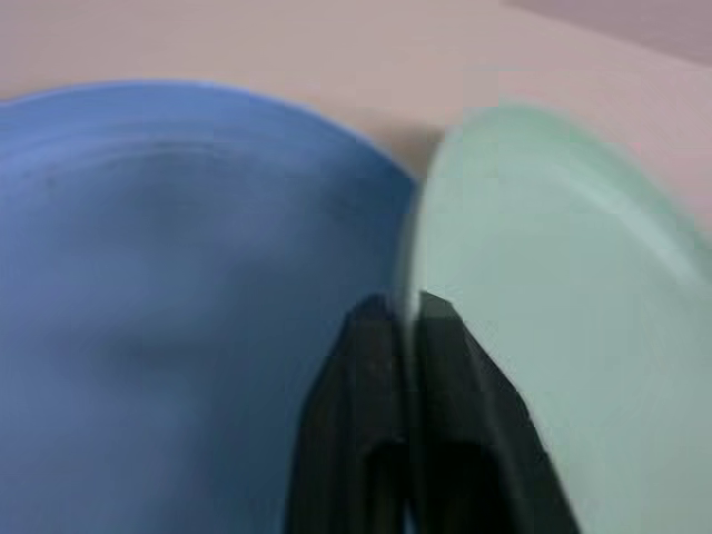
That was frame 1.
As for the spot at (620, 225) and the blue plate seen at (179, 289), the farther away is the spot at (620, 225).
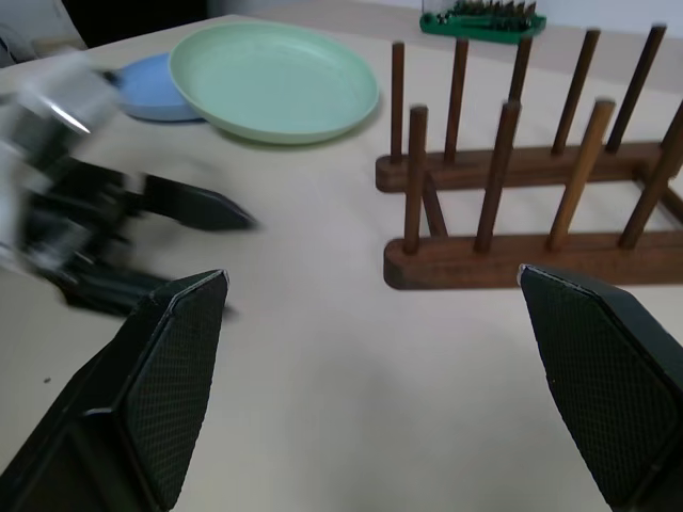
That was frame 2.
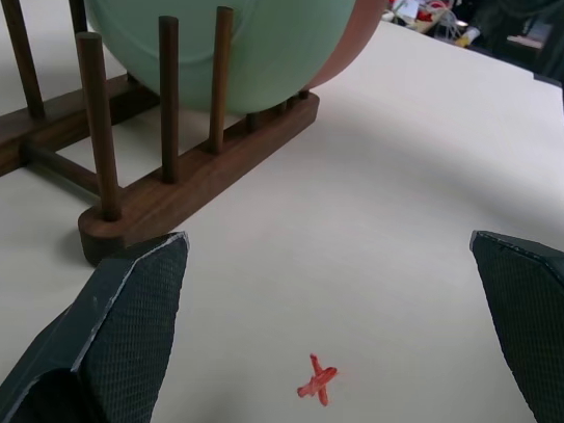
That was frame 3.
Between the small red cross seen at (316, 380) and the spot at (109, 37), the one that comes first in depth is the small red cross seen at (316, 380).
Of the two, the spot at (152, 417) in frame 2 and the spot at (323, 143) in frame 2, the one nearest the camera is the spot at (152, 417) in frame 2.
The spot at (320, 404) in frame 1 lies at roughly 2.6in from the camera.
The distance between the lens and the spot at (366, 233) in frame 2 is 10.4in.
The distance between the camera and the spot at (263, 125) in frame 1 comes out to 6.5in.
